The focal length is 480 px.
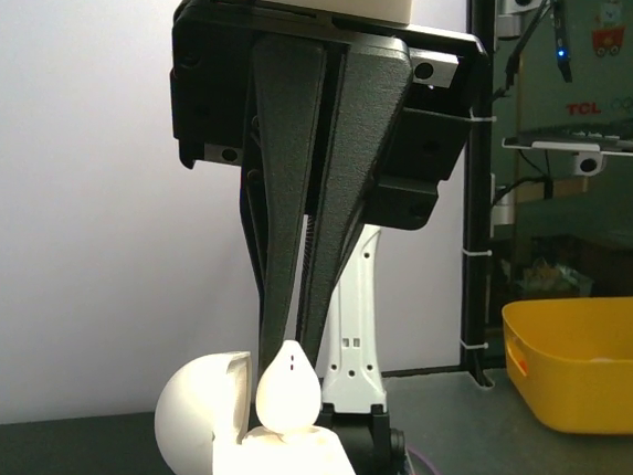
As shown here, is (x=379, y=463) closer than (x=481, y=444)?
Yes

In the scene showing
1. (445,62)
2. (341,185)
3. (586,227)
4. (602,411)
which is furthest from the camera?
(586,227)

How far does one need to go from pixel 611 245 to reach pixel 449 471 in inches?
111.55

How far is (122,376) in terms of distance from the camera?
0.776 m

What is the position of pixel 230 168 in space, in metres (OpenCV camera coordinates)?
(-0.132, -0.104, 0.725)

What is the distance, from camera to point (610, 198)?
2.852 metres

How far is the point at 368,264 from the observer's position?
48.2cm

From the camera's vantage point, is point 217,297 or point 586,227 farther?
point 586,227

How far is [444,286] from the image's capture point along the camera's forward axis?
0.815 metres

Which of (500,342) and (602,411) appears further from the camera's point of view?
(500,342)

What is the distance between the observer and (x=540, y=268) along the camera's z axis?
2.957 m

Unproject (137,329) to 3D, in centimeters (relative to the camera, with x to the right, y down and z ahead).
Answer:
(-29.2, 15.0, 76.2)

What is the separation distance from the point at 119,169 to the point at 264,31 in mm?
639

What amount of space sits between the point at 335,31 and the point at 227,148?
0.208 ft

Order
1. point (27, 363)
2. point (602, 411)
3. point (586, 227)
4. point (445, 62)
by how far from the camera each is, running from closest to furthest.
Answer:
point (445, 62), point (602, 411), point (27, 363), point (586, 227)

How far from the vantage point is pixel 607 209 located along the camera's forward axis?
2.872m

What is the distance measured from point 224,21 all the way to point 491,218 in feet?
2.309

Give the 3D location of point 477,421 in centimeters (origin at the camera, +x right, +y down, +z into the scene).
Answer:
(23.0, 26.3, 69.5)

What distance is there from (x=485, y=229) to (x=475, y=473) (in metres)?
0.360

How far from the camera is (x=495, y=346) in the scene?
2.713ft

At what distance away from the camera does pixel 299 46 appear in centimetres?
13.2

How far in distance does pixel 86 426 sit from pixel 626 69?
3.019 meters

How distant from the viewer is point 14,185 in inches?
27.26
